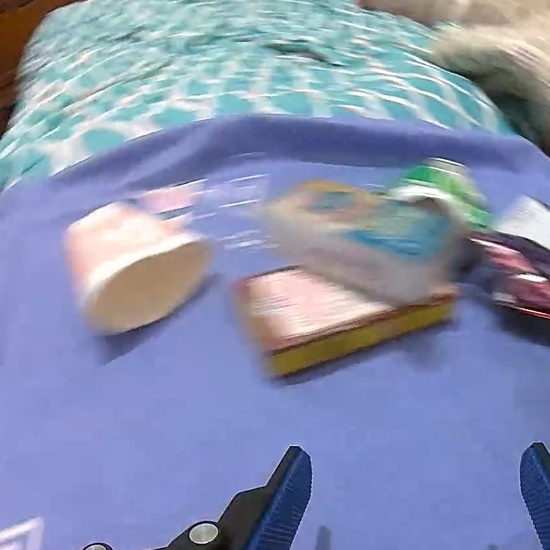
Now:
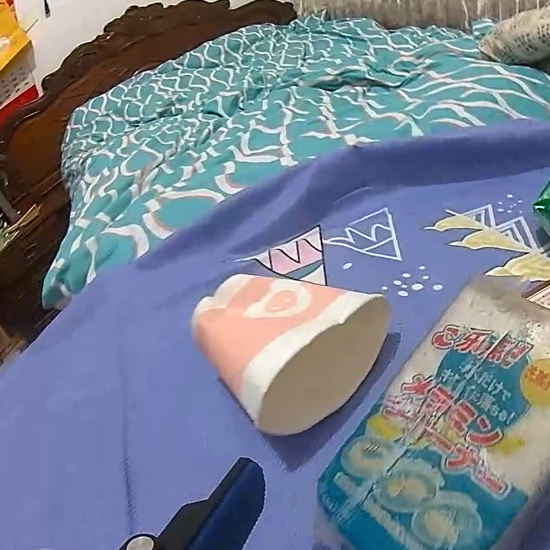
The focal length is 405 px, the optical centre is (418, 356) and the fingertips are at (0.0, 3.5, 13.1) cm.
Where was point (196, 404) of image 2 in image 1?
[56, 302]
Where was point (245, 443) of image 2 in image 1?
[82, 337]
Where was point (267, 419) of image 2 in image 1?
[93, 317]
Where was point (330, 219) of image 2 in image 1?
[216, 174]
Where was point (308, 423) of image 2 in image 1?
[125, 328]
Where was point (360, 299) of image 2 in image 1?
[184, 240]
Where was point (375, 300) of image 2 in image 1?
[195, 244]
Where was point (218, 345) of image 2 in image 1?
[77, 256]
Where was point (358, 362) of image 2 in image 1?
[175, 289]
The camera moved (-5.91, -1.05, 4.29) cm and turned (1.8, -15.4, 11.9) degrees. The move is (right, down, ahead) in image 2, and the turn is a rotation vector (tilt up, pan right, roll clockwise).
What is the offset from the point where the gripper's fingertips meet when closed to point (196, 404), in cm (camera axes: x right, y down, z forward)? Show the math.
Same point in image 1: (56, 302)
Lens distortion: too large to triangulate
Estimated depth ≈ 19.9 cm
Right of the camera ≈ -12.3 cm
Down from the camera ≈ 2.6 cm
Offset = (right, down, depth) − fingertips = (-12.3, 2.6, 19.9) − (0.0, 3.5, 13.1) = (-12.3, -0.9, 6.8) cm
Between the fingers? no
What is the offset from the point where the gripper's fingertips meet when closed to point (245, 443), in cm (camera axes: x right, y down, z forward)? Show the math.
Same point in image 1: (82, 337)
Lens distortion: too large to triangulate
Estimated depth ≈ 18.0 cm
Right of the camera ≈ -8.4 cm
Down from the camera ≈ 4.2 cm
Offset = (right, down, depth) − fingertips = (-8.4, 4.2, 18.0) − (0.0, 3.5, 13.1) = (-8.4, 0.7, 4.9) cm
Between the fingers? no
